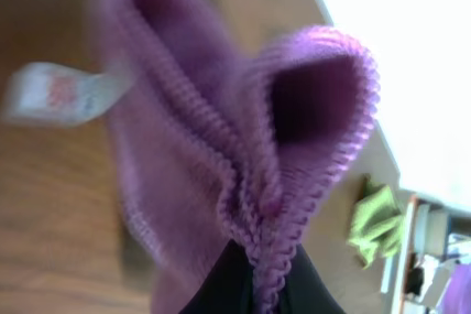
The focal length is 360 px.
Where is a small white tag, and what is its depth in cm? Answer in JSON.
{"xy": [61, 95], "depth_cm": 15.5}
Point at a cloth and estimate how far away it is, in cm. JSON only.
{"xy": [375, 235], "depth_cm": 57.9}
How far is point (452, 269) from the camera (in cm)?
121.5
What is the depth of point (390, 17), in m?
0.433
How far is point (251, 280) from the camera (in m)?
0.068
